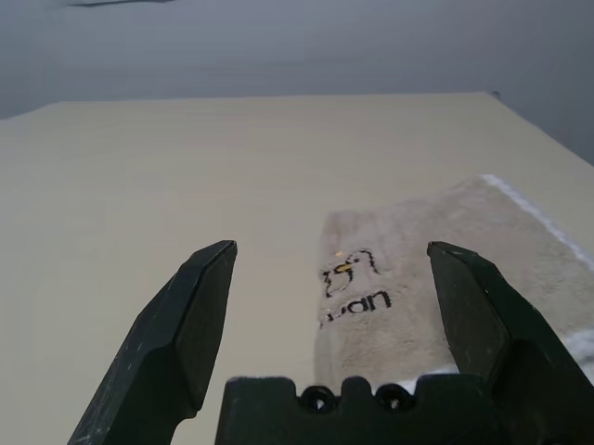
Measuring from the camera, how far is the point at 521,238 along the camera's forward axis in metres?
0.20

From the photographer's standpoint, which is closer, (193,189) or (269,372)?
(269,372)

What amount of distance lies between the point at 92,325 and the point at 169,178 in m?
0.29

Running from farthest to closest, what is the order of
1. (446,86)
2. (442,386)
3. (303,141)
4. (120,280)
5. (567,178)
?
1. (446,86)
2. (303,141)
3. (567,178)
4. (120,280)
5. (442,386)

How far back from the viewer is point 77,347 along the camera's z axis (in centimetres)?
25.8

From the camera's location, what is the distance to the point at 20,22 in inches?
37.52

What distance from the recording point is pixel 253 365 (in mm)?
241

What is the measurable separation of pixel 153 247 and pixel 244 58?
69.4cm

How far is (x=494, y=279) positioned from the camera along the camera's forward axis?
0.09 m

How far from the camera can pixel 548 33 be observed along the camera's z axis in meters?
0.81

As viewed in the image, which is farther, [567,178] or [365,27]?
[365,27]

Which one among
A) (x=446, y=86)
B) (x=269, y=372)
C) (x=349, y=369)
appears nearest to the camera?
(x=349, y=369)

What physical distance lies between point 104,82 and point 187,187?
2.337ft

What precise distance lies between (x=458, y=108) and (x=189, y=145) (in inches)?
22.57

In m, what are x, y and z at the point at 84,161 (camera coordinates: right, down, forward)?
(-0.350, -0.103, 0.613)

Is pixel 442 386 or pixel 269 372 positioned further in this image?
pixel 269 372

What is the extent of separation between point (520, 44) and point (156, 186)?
0.85m

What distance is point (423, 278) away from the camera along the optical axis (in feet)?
0.61

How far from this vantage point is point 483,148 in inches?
22.80

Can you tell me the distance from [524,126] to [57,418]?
781 mm

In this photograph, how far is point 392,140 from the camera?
628 millimetres

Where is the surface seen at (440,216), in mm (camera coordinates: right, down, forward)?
(95, -4, 234)

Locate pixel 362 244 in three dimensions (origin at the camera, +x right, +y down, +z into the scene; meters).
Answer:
(0.044, 0.013, 0.231)
